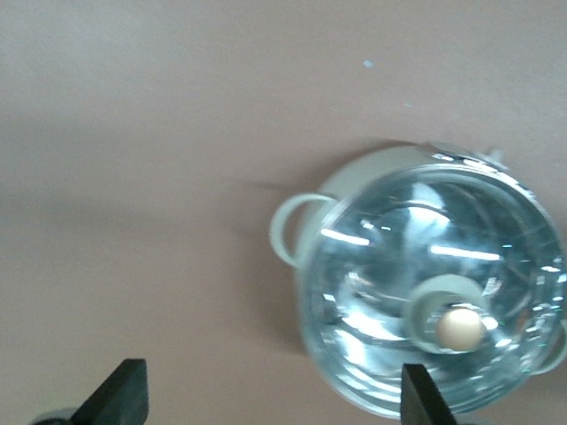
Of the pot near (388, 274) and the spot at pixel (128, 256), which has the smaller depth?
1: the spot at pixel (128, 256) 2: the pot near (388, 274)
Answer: 2
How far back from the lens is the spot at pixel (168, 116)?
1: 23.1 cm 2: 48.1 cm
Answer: 2
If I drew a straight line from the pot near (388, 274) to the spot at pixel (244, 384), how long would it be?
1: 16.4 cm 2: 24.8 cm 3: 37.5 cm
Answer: 2
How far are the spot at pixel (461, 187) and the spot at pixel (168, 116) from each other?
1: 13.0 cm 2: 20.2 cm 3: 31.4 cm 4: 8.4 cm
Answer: 3
